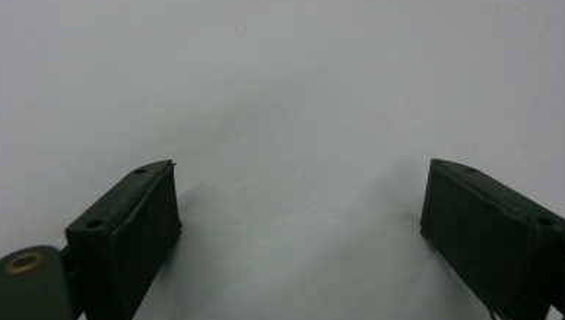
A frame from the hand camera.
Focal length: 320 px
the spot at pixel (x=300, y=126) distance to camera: 12.0 centimeters
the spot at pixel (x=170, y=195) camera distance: 8.3 centimeters
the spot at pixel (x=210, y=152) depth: 11.4 centimeters
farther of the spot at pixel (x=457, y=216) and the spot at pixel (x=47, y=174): The spot at pixel (x=47, y=174)
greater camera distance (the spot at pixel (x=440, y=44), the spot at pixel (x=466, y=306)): The spot at pixel (x=440, y=44)
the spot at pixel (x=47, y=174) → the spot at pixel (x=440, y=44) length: 16.8 centimeters
